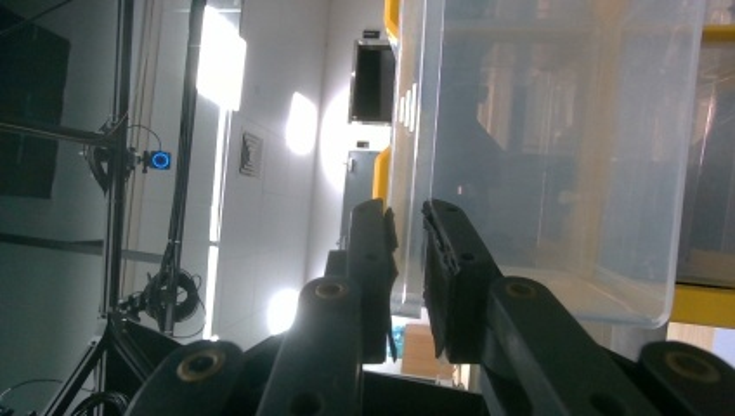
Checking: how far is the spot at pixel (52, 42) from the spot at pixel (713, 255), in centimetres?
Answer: 280.0 cm.
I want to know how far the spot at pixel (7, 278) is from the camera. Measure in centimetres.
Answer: 198.1 cm.
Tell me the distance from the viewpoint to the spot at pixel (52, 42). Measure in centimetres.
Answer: 203.4 cm.
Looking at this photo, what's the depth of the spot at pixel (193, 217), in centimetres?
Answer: 249.6 cm.
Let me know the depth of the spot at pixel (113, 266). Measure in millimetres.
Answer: 1275 mm.
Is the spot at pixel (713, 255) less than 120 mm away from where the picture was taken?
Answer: No.
